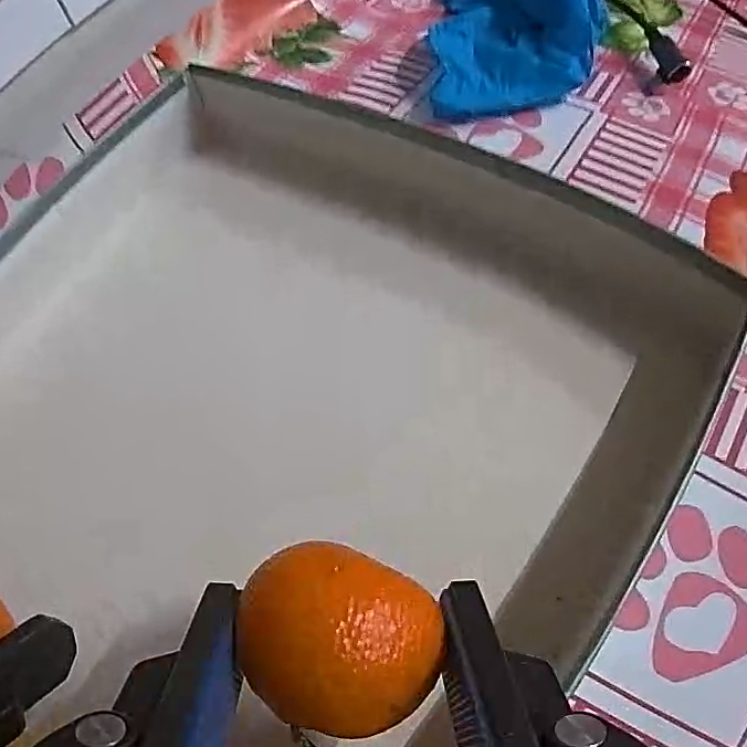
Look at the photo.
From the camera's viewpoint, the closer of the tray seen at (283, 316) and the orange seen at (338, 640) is the orange.
